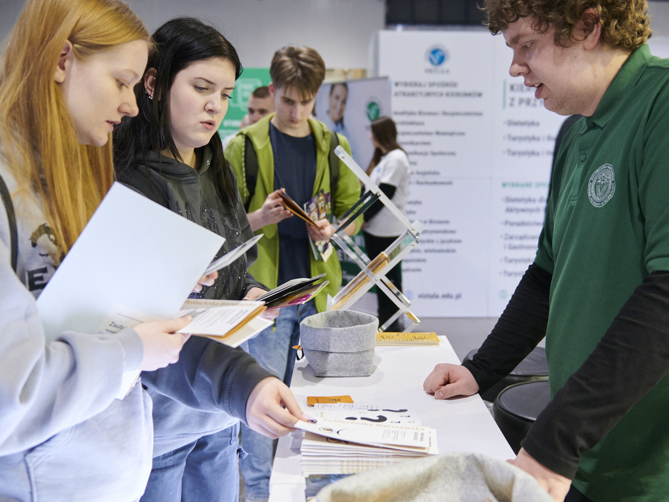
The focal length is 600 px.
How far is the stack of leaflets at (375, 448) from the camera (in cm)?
90.8
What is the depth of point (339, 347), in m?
1.354
